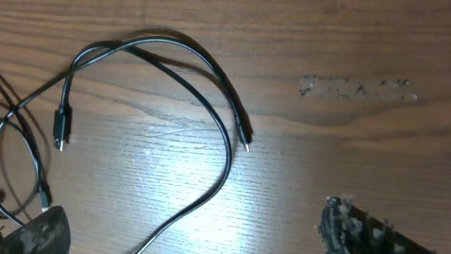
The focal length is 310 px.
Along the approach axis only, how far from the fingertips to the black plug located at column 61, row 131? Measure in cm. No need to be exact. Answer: about 19 cm
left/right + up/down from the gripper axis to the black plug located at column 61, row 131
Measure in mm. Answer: 123 mm to the left; 61 mm down
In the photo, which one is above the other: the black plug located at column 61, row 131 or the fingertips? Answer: the black plug located at column 61, row 131
